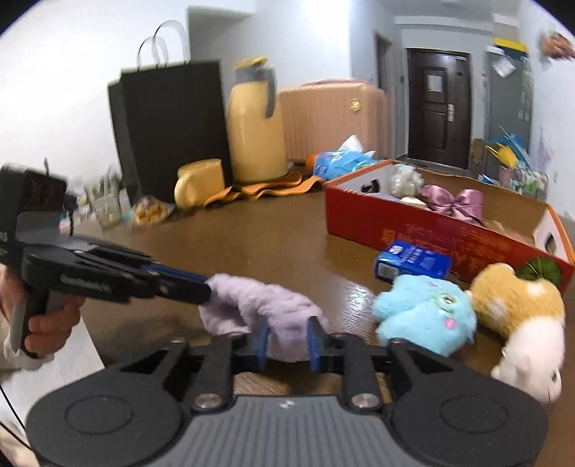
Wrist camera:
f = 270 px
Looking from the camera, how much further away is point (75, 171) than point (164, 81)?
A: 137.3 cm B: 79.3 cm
A
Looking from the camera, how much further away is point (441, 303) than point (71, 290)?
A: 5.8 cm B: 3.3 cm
A
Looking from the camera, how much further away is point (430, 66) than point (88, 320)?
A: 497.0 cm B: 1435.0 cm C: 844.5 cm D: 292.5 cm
D
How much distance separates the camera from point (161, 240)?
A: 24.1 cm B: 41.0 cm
B
